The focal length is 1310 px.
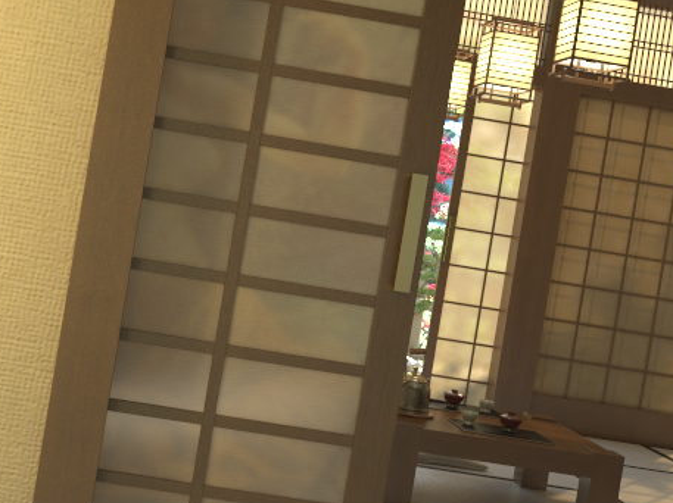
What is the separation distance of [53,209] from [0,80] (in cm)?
34

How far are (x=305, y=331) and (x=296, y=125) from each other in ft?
1.72

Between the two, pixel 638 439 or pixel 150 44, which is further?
pixel 638 439

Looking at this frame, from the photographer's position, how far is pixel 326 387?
335cm

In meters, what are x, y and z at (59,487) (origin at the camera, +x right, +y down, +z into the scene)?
(-0.66, 0.56, 3.08)

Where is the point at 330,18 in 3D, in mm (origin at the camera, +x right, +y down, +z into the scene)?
(-15, -593, 3308)

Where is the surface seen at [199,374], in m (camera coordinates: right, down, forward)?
(-0.35, 0.31, 3.30)

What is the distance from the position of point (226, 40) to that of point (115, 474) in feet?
3.71

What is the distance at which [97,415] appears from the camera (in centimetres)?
309

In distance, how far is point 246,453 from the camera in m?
3.33

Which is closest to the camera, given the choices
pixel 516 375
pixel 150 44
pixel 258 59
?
pixel 150 44

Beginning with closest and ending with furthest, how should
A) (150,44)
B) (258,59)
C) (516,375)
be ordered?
1. (150,44)
2. (258,59)
3. (516,375)

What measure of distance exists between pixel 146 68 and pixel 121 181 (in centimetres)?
28

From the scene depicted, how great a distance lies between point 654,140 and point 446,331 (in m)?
1.88

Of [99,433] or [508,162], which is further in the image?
[508,162]

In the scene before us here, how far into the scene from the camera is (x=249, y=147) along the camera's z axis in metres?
3.29

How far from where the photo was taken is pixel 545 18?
28.8ft

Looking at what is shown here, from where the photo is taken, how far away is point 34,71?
121 inches

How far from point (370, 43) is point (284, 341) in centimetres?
79

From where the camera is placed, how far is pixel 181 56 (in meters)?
3.25

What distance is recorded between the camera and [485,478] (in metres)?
6.58

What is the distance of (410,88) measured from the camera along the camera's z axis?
11.0ft

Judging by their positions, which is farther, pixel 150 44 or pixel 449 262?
pixel 449 262
